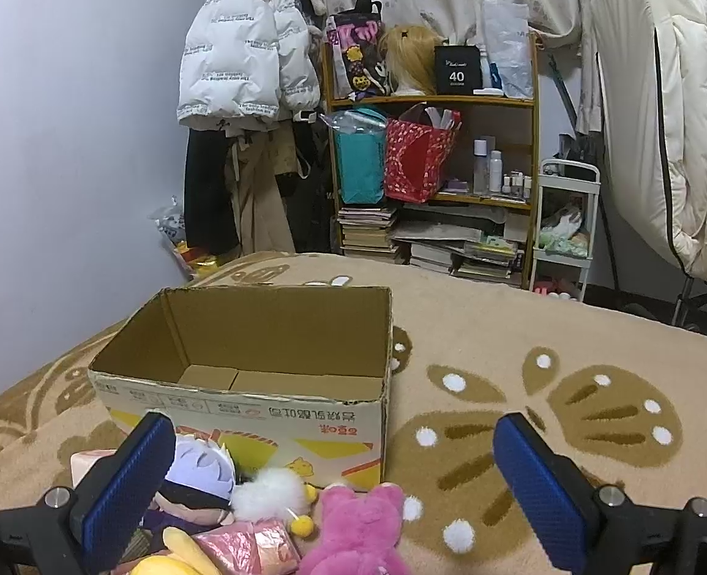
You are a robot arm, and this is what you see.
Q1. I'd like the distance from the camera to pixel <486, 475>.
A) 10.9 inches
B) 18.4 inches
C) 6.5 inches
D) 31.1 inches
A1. A)

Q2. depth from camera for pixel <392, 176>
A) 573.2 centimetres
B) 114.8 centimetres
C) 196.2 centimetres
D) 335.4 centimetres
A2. B)

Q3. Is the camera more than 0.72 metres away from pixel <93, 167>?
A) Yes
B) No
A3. A)

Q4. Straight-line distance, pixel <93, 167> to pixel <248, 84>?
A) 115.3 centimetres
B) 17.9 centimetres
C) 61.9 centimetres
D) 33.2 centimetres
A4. C)

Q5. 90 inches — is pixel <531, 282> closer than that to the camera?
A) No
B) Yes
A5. B)

